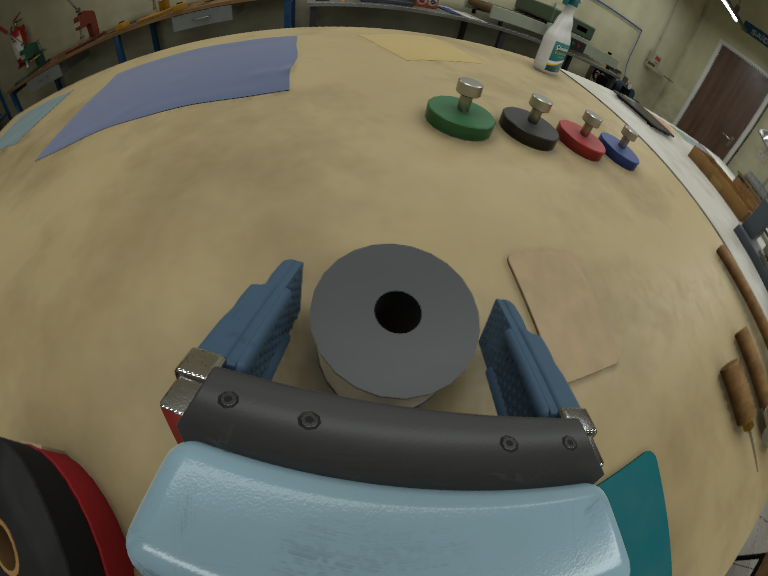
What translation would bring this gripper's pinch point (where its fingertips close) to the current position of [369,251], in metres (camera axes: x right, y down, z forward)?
(-0.013, -0.025, -0.011)

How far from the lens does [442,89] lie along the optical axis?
37.2cm

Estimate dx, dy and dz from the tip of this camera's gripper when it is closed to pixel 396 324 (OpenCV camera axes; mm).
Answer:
(0, 10, 6)

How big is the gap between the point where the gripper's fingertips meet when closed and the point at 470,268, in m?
0.07

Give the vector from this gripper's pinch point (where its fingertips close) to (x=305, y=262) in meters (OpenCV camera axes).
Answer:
(-0.055, -0.024, 0.035)

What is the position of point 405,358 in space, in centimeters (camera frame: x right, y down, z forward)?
(0.8, 2.7, 11.7)

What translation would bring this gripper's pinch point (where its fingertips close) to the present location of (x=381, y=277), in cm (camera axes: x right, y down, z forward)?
(-0.7, -1.3, -1.8)

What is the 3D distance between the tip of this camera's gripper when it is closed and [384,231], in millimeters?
74

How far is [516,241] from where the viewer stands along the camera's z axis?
22.4cm

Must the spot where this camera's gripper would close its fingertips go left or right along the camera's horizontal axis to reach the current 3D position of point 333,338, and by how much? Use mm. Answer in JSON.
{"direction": "left", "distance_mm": 26}

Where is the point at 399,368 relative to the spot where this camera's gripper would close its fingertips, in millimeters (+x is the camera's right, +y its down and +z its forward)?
(0, 22, -38)

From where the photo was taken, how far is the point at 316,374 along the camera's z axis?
0.503 feet

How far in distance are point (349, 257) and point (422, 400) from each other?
73 mm

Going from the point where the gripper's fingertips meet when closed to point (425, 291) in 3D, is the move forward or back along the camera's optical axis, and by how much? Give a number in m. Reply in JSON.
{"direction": "back", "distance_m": 0.019}

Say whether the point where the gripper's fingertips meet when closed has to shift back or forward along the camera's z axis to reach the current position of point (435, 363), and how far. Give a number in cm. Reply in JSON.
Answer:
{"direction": "back", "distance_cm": 3.6}

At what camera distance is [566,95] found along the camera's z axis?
19.90 inches

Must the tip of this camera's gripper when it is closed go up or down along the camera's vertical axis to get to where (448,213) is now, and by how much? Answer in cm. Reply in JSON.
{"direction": "up", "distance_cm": 6.5}

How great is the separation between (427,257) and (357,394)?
69mm

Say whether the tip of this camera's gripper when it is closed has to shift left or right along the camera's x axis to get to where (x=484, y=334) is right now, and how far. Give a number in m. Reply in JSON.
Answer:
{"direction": "right", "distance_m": 0.045}

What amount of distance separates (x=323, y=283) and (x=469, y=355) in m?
0.07
